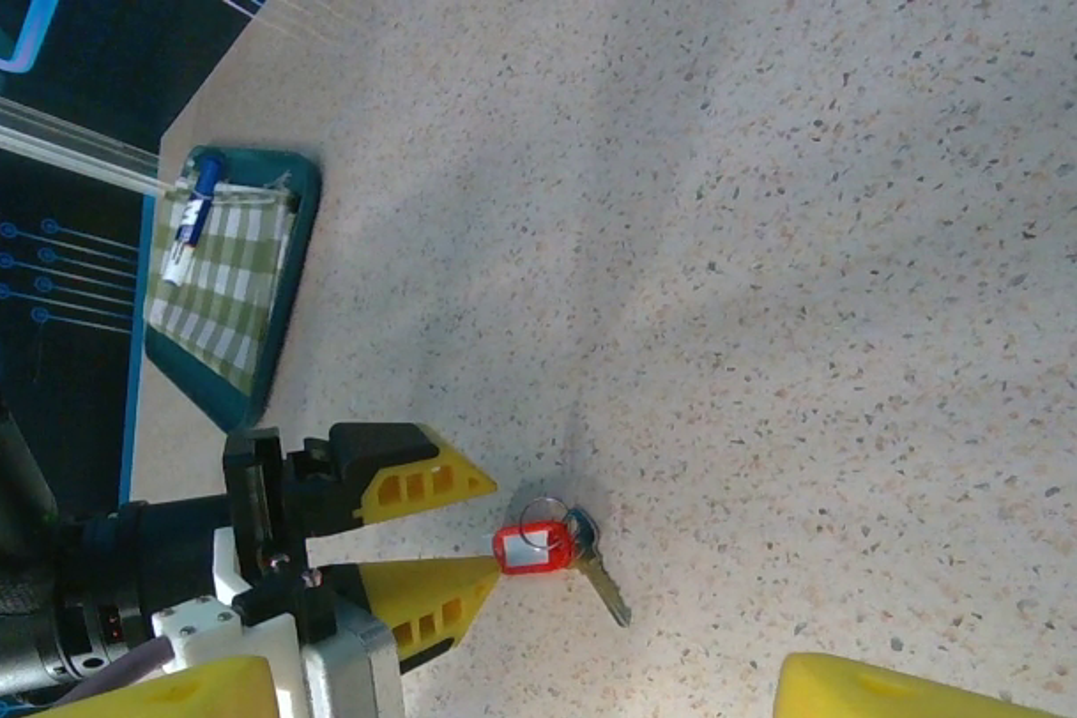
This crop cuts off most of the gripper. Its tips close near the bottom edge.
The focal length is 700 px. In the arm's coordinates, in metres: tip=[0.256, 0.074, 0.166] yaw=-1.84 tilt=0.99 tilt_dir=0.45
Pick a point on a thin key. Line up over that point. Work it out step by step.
Thin key: at (584, 529)
Where the gripper would land: (903, 628)
Offset right in the image ≈ -0.119 m
Offset up in the image ≈ 0.037 m
Image right, in the arm's axes = (cos(yaw), sin(yaw)) = (cos(-1.84), sin(-1.84)) = (-0.266, -0.964)
Image up, in the arm's axes = (-sin(yaw), cos(yaw)) = (0.964, -0.266)
Move = offset right × image right + offset up × image up = -0.119 × (-0.266, -0.964) + 0.037 × (0.964, -0.266) = (0.067, 0.105) m
Goal = tip + move = (0.256, 0.074) + (0.067, 0.105) = (0.323, 0.179) m
Length of the move = √(0.067² + 0.105²) = 0.125 m
Lined up before moving (within 0.02 m)? 0.125 ≥ 0.02, so no
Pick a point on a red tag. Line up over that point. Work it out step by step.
Red tag: at (549, 547)
Where the gripper would land: (903, 628)
Offset right in the image ≈ -0.131 m
Offset up in the image ≈ 0.029 m
Image right, in the arm's axes = (cos(yaw), sin(yaw)) = (cos(-1.84), sin(-1.84)) = (-0.266, -0.964)
Image up, in the arm's axes = (-sin(yaw), cos(yaw)) = (0.964, -0.266)
Move = offset right × image right + offset up × image up = -0.131 × (-0.266, -0.964) + 0.029 × (0.964, -0.266) = (0.063, 0.119) m
Goal = tip + move = (0.256, 0.074) + (0.063, 0.119) = (0.319, 0.193) m
Length of the move = √(0.063² + 0.119²) = 0.135 m
Lined up before moving (within 0.02 m)? 0.135 ≥ 0.02, so no
